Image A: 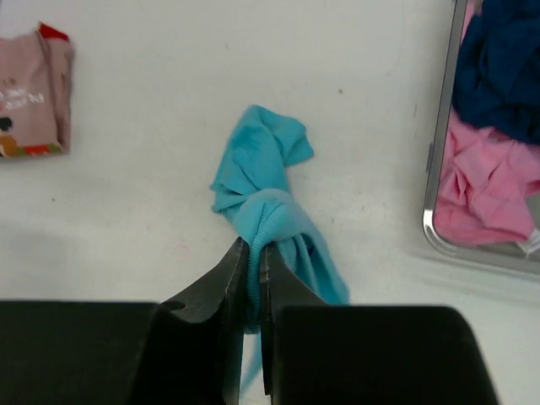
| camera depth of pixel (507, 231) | 410 millimeters |
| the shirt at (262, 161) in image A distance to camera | 481 millimeters |
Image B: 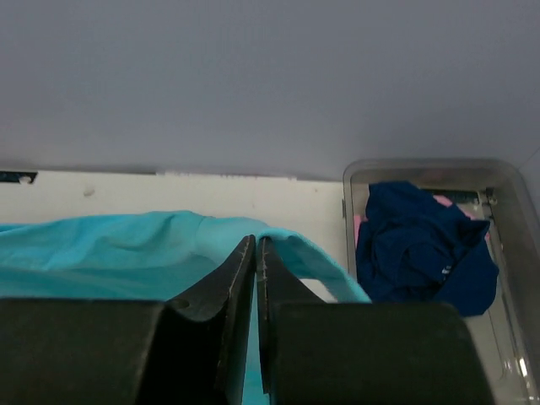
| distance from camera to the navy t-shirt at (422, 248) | 491 millimeters |
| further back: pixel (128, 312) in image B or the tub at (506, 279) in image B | the tub at (506, 279) in image B |
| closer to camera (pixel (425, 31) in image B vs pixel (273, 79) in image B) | pixel (425, 31) in image B |
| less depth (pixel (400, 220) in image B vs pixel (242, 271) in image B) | pixel (242, 271) in image B |
